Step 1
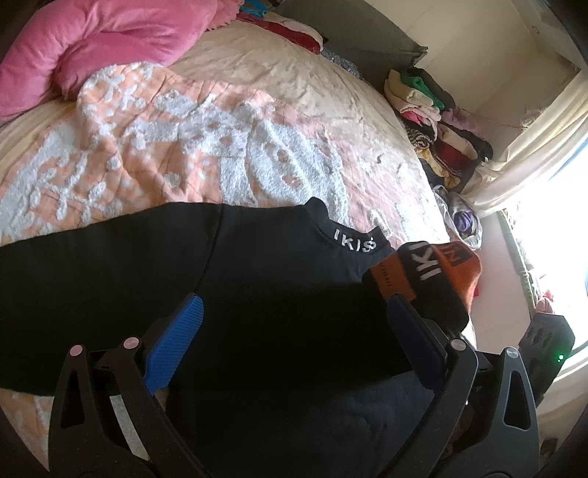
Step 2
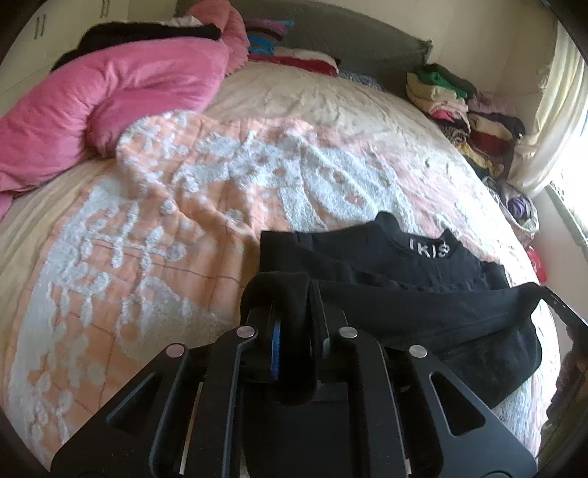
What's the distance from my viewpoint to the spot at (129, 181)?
215 mm
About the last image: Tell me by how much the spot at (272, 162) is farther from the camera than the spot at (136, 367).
200 mm
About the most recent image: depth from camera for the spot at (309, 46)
1197 mm
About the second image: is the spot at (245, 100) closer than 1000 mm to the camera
yes
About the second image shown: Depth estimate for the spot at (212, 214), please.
211 mm
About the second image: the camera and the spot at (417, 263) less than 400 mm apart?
yes
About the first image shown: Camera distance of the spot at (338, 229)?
294 mm
